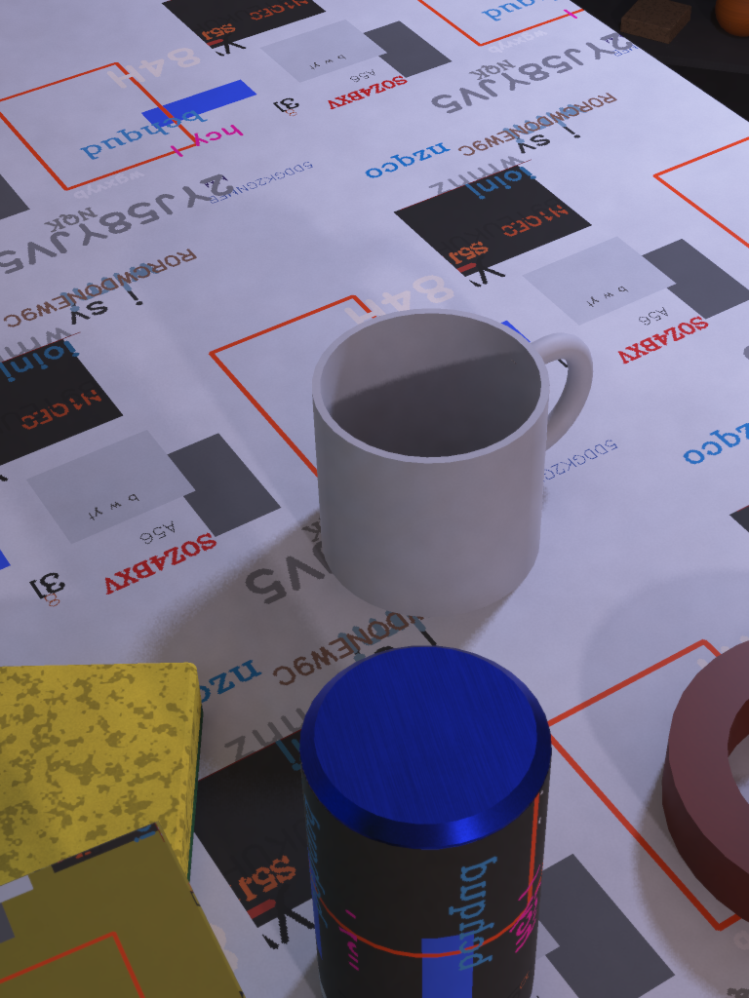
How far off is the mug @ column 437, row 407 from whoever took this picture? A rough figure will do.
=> Approximately 68 cm
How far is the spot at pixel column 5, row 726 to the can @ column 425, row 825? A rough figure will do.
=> Approximately 20 cm
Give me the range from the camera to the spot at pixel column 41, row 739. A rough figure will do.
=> Approximately 57 cm
